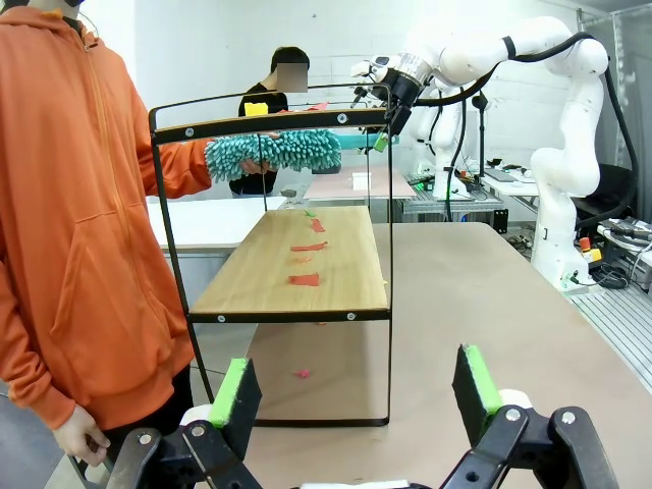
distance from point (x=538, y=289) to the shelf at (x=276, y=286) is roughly 552 millimetres
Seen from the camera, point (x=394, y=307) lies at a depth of 655 millimetres.
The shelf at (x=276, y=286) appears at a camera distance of 392 millimetres.
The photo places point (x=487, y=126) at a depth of 3335 millimetres.
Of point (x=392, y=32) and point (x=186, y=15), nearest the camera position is point (x=186, y=15).
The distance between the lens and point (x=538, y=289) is 668 millimetres.
